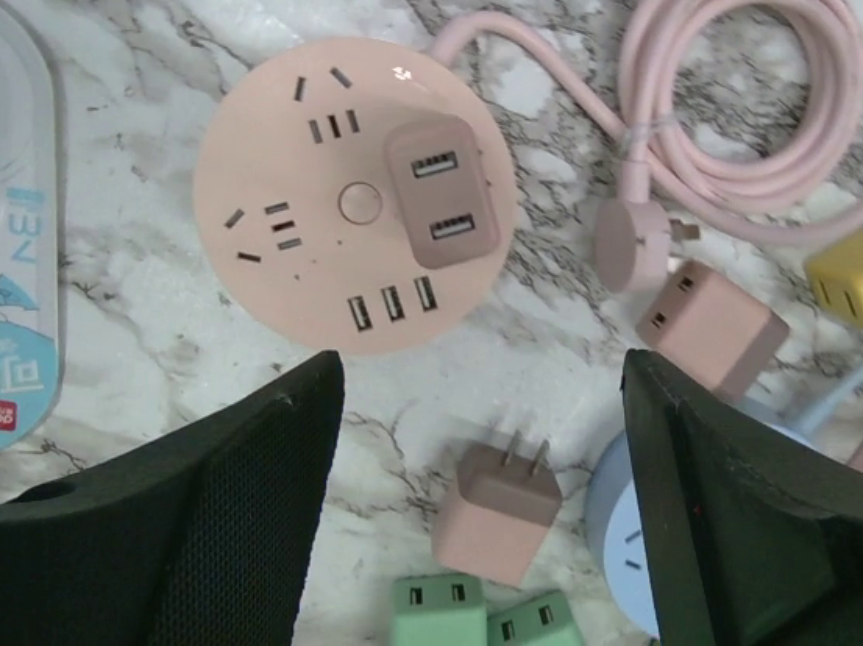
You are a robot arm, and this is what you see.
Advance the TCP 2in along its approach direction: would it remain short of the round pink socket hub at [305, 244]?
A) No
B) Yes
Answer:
B
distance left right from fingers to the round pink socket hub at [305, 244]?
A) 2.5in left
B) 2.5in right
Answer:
A
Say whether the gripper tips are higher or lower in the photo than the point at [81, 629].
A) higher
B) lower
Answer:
A
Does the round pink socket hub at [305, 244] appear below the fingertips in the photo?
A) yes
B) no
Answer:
B
